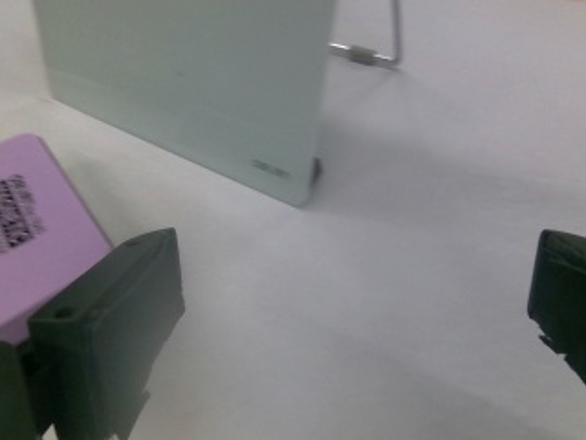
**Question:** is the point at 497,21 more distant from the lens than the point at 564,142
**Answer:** Yes.

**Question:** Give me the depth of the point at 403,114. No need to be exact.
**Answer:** ~23 cm.

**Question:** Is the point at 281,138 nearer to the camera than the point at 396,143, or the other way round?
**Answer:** The point at 281,138.

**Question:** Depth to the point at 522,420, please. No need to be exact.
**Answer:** ~12 cm.

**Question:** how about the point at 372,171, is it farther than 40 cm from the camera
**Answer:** No.

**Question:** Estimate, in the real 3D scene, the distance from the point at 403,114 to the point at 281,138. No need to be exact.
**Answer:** ~9 cm.

